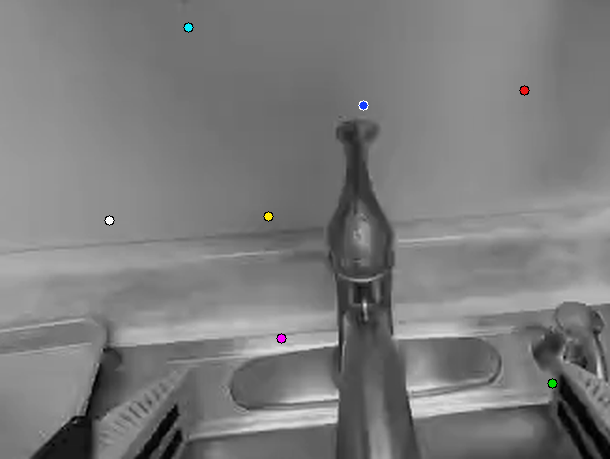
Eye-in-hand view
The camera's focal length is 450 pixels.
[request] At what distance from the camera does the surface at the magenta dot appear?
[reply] roughly 18.3 inches
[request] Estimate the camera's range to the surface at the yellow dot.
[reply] roughly 17.0 inches
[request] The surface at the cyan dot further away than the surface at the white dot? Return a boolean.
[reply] false
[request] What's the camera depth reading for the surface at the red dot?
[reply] roughly 13.5 inches
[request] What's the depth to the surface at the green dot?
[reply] roughly 15.3 inches
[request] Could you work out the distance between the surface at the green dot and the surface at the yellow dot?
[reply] roughly 12.4 inches
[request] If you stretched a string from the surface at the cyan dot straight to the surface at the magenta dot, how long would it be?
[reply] roughly 11.4 inches
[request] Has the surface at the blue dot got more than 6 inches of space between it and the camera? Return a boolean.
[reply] true
